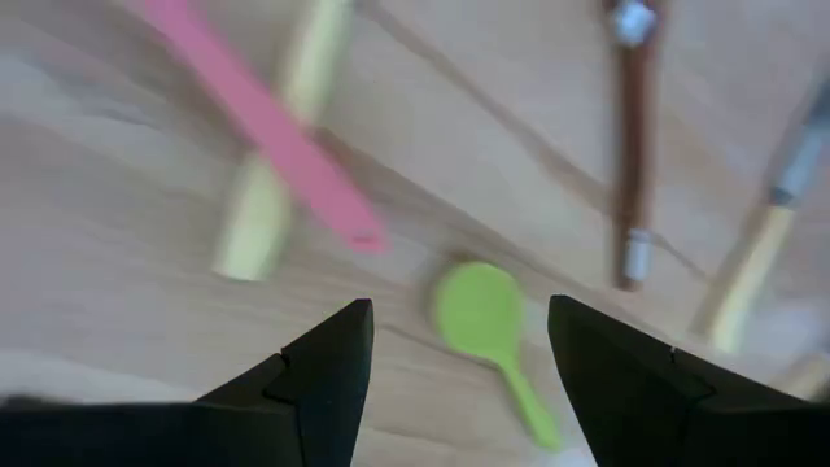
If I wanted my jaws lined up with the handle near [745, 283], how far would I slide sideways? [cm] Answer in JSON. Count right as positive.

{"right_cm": 20.5}

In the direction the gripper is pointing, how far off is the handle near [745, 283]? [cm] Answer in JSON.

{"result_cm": 15.2}

